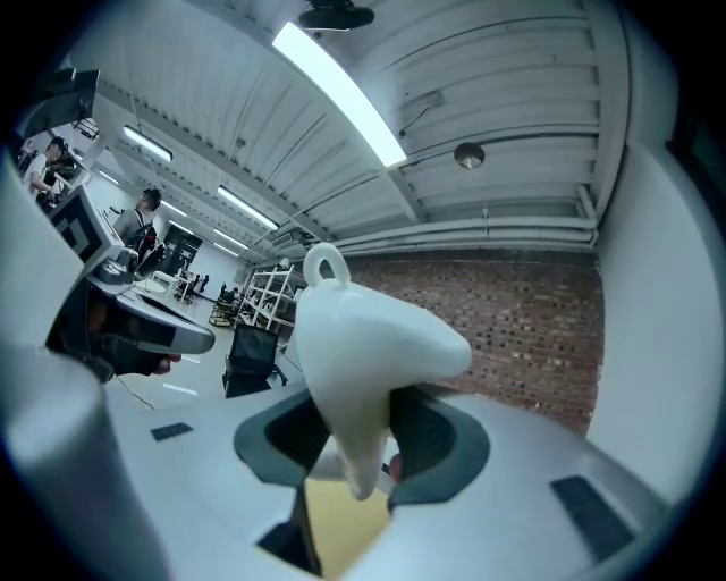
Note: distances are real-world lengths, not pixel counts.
The distance of pixel x=486, y=194 from pixel x=484, y=285 is about 0.90 m.
The depth of pixel x=486, y=194 is 1.32 m.
For pixel x=221, y=350 versus pixel x=430, y=176, the deeper object is pixel x=221, y=350.
In this photo, of pixel x=486, y=243 and pixel x=225, y=184, the more distant one is pixel x=225, y=184.
Pixel x=486, y=243 lies at a distance from pixel x=225, y=184 of about 4.10 m.
The range from the camera to pixel x=484, y=285 is 1.47 m.
